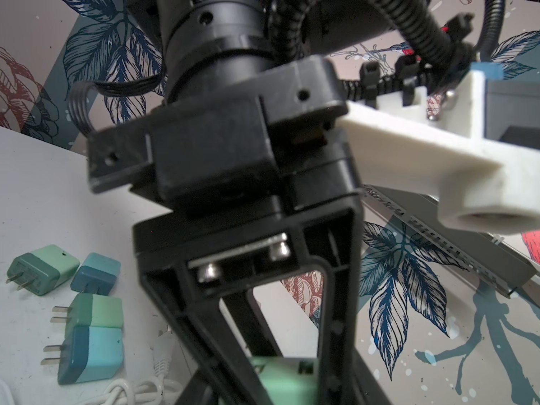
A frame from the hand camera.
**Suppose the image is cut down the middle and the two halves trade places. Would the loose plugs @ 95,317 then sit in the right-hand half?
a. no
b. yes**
b.

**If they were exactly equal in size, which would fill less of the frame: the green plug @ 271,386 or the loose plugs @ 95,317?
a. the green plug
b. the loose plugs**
b.

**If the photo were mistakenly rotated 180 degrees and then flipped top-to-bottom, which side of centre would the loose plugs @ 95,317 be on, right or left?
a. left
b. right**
b.

